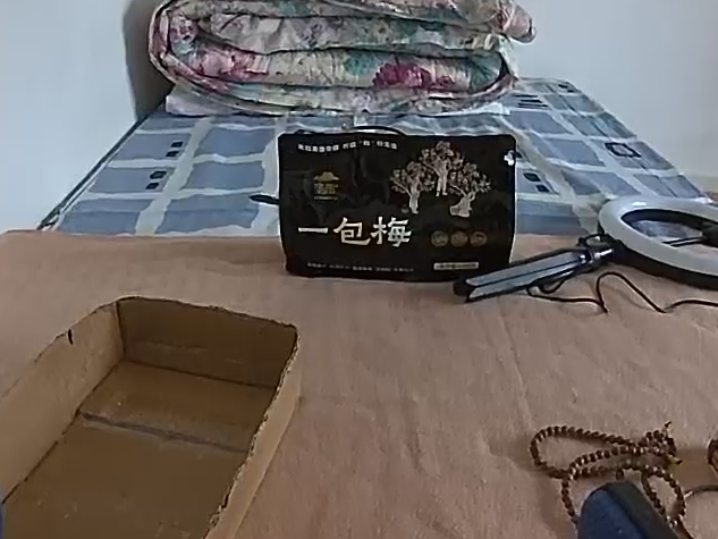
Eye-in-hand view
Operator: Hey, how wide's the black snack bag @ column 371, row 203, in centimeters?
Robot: 15.0
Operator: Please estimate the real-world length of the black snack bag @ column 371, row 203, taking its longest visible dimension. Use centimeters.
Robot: 23.7
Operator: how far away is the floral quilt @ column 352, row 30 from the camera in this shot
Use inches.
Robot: 50.8
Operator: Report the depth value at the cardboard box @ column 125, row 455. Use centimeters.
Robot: 48.5
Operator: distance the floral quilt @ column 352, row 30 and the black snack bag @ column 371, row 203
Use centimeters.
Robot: 72.5
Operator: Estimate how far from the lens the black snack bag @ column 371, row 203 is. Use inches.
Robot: 27.3
